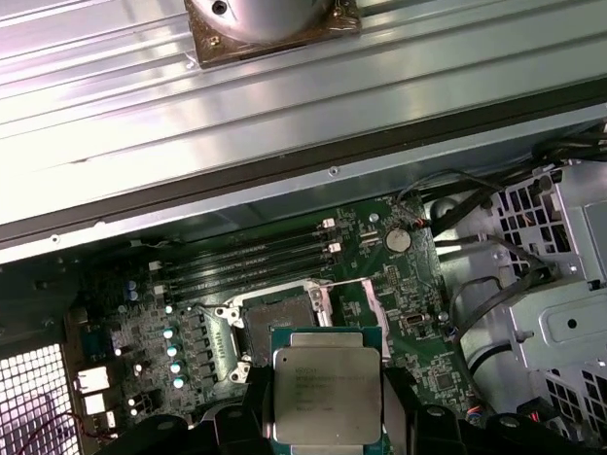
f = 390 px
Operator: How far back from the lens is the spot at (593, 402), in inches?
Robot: roughly 10.4 inches
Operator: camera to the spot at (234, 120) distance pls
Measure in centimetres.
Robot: roughly 37.0 centimetres
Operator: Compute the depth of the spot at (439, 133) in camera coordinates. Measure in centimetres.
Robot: roughly 18.4 centimetres
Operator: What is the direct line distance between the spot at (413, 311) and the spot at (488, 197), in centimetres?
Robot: roughly 12.2 centimetres
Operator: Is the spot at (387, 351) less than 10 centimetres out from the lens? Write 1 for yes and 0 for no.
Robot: 0
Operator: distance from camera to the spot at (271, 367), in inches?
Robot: roughly 5.9 inches
